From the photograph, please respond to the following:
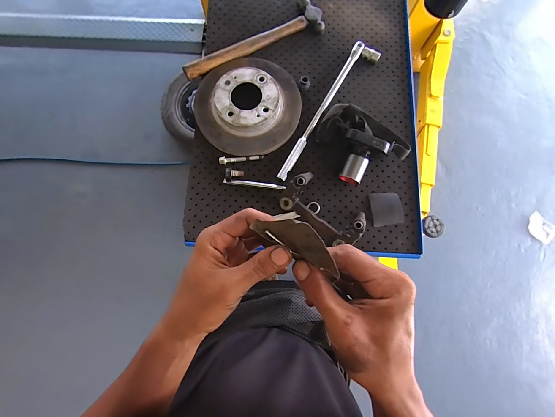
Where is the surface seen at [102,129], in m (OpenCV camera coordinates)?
(-1.211, -0.549, 1.742)

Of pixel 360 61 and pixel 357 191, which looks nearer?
pixel 357 191

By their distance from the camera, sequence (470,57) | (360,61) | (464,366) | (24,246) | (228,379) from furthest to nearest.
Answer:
(470,57) > (24,246) > (464,366) > (360,61) > (228,379)

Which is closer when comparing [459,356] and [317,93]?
[317,93]

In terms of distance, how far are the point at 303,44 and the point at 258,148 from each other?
28.7 cm

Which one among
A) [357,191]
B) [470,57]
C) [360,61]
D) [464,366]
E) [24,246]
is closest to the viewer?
[357,191]

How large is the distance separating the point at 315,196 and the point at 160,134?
4.699 ft

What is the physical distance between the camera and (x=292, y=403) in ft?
0.937

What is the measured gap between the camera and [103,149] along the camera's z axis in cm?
175.8

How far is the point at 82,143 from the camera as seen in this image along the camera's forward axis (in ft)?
5.748

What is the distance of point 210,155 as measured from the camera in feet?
1.754

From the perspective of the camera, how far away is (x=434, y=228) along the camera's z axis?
127.9 centimetres

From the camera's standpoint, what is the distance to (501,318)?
56.19 inches

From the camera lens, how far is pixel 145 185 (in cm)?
158.0

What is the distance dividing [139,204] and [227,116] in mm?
1392

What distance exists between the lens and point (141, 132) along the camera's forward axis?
163.4 centimetres

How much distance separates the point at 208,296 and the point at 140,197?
63.90 inches

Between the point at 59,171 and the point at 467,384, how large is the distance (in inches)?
100.50

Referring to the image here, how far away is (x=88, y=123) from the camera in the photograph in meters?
1.749

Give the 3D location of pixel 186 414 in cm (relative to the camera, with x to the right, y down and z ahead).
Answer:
(-9.0, 20.3, 24.8)

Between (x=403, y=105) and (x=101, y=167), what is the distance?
5.297ft

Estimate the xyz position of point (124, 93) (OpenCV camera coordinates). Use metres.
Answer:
(-1.011, -0.759, 1.662)

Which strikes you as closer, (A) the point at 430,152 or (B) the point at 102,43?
(A) the point at 430,152
